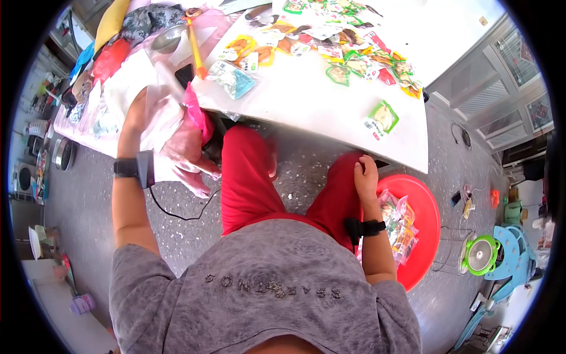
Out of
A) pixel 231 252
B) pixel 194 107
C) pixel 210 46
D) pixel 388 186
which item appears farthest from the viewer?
pixel 388 186

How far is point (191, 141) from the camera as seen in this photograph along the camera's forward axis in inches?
20.27

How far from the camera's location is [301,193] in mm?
888

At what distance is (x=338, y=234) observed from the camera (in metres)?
0.442

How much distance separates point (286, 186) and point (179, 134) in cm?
55.9

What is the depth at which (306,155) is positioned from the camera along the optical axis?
0.923 metres

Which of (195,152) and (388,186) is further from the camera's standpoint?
(388,186)

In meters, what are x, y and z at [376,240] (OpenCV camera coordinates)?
(0.215, 0.146, 0.360)

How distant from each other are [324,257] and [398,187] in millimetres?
912

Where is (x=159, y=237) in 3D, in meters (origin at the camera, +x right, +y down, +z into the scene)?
(-0.710, 0.345, 0.808)

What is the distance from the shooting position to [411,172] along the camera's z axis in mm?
944

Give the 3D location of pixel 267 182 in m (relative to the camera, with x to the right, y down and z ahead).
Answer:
(-0.043, 0.014, 0.493)

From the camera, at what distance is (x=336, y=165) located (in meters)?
0.517

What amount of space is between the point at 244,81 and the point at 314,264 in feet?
1.528

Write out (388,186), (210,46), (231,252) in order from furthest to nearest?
(388,186) → (210,46) → (231,252)

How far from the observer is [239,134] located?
46.8 cm

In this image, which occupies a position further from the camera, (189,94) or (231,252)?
(189,94)

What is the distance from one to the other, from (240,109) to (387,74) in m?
0.517

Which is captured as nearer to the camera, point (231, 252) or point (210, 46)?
point (231, 252)

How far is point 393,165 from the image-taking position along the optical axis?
1.879 ft

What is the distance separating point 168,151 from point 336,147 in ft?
2.567

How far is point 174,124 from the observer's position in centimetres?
46.0

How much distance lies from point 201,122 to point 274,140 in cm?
45.7
